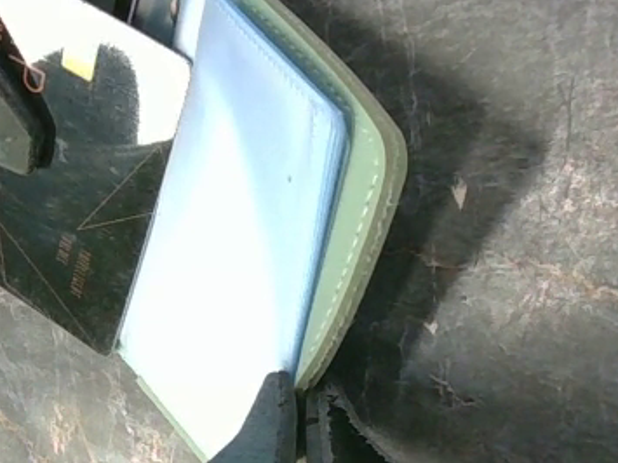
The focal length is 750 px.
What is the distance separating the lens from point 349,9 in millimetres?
139

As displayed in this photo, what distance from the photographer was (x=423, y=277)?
0.437ft

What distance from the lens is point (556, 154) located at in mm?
115

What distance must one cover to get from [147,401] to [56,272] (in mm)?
41

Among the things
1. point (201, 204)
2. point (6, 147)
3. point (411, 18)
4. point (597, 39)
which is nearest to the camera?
point (597, 39)

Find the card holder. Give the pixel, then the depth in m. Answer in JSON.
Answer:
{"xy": [241, 213], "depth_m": 0.146}

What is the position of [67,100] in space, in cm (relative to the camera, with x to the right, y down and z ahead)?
(-5.7, -3.1, 18.1)

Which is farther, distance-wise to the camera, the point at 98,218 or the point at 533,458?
the point at 98,218

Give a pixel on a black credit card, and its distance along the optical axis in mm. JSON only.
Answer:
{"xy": [77, 213], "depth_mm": 185}

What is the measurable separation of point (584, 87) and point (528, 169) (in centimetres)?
1.5

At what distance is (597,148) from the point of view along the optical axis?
0.11m

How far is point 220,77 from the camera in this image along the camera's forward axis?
5.90 inches

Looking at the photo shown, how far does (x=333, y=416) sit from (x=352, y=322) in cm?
3.4

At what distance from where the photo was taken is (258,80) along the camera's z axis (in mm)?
140

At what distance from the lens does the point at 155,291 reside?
0.17 m

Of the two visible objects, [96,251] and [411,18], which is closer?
[411,18]

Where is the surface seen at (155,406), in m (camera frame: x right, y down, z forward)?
(-0.040, 0.046, 0.193)

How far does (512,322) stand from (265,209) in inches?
1.91

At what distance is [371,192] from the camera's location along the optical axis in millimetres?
120
